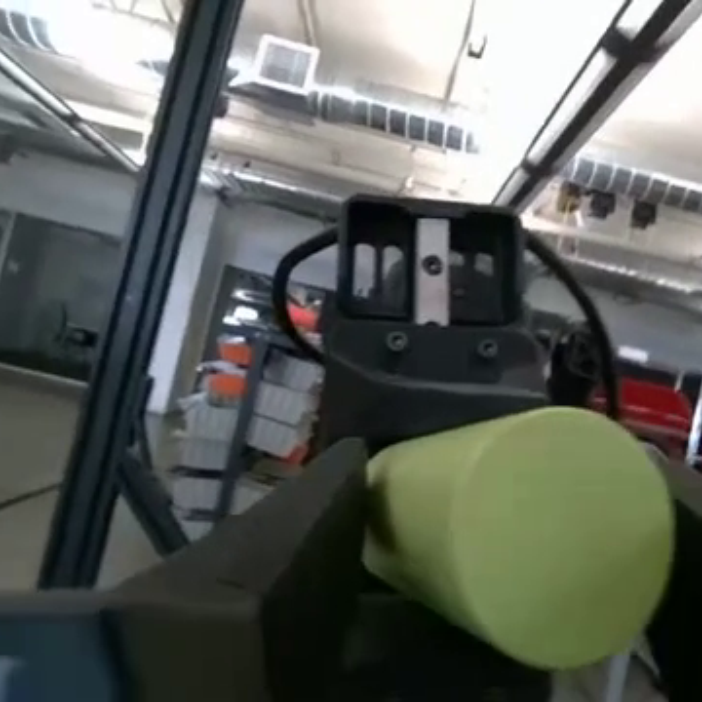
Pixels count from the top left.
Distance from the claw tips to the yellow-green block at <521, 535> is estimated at 33 millimeters.
